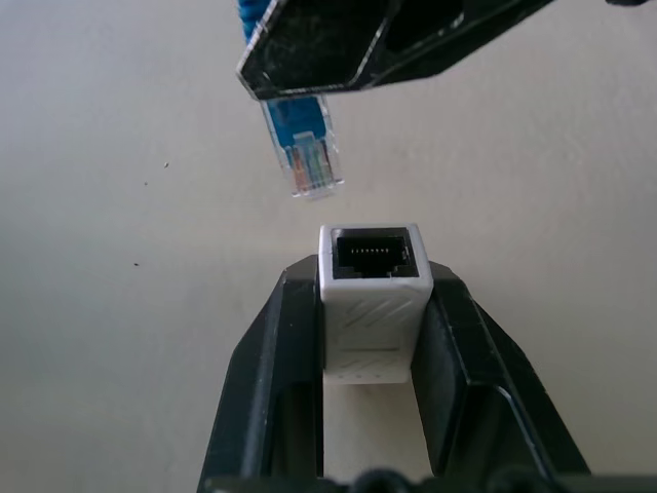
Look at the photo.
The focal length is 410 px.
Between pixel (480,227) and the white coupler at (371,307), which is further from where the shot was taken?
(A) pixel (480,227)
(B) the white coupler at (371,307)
A
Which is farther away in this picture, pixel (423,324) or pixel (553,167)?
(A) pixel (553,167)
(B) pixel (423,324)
A
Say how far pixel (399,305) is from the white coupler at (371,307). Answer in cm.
0.5 cm.
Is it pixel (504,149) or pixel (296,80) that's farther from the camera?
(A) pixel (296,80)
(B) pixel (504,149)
B
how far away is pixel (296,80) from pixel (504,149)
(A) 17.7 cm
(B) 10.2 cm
B
